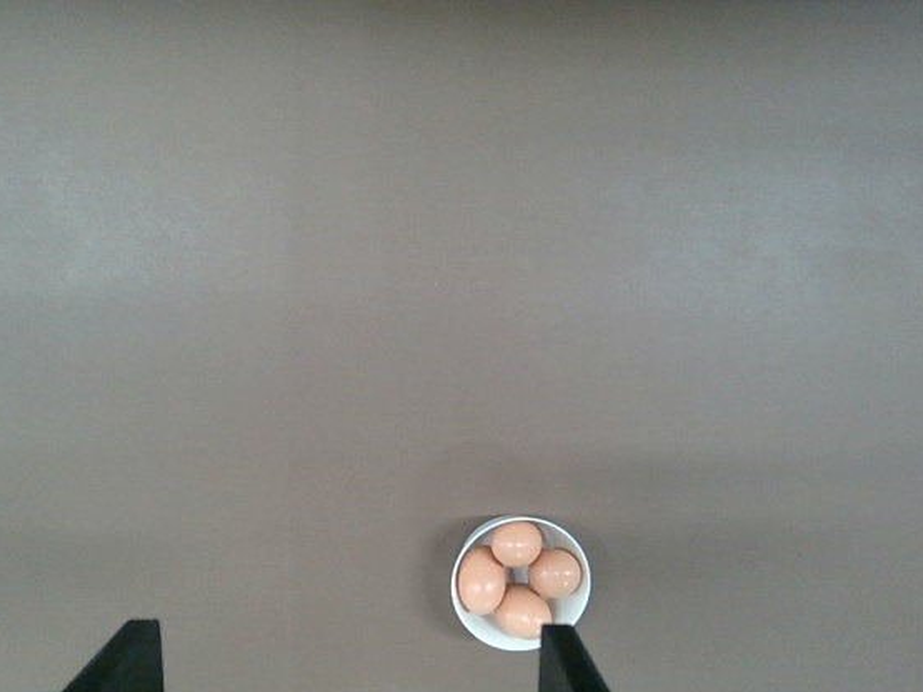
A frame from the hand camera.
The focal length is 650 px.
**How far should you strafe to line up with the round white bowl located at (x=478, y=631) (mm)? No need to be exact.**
83 right

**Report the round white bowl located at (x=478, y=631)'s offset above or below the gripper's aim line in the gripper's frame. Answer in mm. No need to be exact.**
179 down

